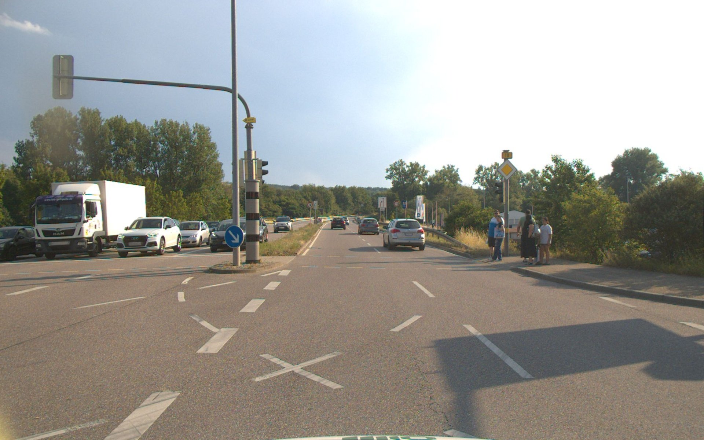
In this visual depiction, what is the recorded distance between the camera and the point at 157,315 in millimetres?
9076

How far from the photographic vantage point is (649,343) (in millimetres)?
7404

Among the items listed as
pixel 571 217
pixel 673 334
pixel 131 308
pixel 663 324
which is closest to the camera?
pixel 673 334

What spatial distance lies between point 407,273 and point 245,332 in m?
9.22

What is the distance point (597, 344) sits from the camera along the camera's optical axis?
285 inches

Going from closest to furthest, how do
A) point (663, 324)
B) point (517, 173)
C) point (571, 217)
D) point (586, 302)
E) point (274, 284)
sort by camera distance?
point (663, 324) → point (586, 302) → point (274, 284) → point (571, 217) → point (517, 173)

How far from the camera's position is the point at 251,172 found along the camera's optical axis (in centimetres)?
1864

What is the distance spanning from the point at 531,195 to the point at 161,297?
20.4m

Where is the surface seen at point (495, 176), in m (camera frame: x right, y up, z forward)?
(5.56, 1.55, 23.89)

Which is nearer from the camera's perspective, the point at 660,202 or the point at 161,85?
the point at 660,202

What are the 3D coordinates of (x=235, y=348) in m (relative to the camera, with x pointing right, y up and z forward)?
(-1.43, -1.47, 6.92)

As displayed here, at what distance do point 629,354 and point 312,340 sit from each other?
147 inches

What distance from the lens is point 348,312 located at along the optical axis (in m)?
9.65

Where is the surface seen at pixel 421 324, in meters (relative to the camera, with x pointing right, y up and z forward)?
(0.92, -1.49, 8.60)

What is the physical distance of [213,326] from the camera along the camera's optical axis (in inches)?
324

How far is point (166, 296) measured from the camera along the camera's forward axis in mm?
11106

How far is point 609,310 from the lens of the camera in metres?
10.1

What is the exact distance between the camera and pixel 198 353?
259 inches

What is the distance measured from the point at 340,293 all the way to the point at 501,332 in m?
4.62

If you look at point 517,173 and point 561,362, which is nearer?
point 561,362

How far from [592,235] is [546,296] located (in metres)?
14.2

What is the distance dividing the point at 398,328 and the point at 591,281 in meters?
7.23

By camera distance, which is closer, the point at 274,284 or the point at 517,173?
the point at 274,284
